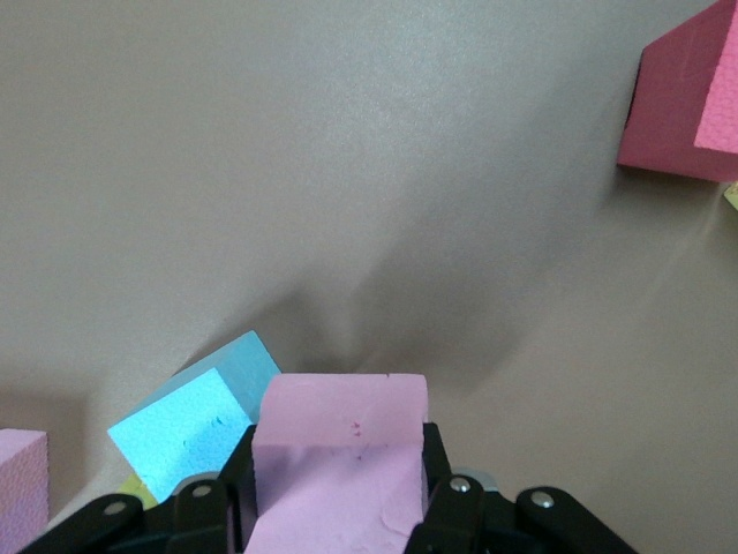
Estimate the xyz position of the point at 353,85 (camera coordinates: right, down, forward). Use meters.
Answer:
(-0.009, -0.100, 0.230)

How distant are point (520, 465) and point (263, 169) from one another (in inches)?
8.81

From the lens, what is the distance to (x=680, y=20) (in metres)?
0.225

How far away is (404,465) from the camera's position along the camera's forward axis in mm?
137

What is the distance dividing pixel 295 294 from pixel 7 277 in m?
0.161

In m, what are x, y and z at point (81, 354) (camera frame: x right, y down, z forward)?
(-0.166, 0.043, 0.253)

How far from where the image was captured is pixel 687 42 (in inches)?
7.66

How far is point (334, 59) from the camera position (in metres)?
0.228

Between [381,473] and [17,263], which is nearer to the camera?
[381,473]

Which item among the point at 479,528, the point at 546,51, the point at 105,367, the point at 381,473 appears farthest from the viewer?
the point at 105,367

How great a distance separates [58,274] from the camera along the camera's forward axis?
0.807ft

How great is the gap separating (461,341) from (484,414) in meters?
0.047

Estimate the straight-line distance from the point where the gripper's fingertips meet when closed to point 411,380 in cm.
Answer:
4.0

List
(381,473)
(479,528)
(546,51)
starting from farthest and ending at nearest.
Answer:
1. (546,51)
2. (381,473)
3. (479,528)

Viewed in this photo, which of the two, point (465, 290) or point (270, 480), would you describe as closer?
point (270, 480)

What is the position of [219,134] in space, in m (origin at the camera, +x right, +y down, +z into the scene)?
(-0.080, -0.076, 0.234)

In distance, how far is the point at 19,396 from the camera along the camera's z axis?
0.843 feet

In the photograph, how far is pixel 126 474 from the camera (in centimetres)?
26.4

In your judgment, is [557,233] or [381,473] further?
[557,233]

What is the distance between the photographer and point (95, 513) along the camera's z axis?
0.102 m

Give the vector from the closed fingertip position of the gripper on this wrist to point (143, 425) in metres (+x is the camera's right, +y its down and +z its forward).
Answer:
(-0.089, 0.004, 0.030)

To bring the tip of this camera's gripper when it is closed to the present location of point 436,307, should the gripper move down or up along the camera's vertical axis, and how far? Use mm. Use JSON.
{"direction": "up", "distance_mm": 44}

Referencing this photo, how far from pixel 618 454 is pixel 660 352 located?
6.5cm

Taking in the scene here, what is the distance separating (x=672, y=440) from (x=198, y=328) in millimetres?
282

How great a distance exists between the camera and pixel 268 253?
243 mm

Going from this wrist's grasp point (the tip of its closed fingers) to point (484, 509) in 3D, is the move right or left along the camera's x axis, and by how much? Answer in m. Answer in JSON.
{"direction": "right", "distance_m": 0.038}

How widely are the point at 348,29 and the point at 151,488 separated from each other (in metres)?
0.239
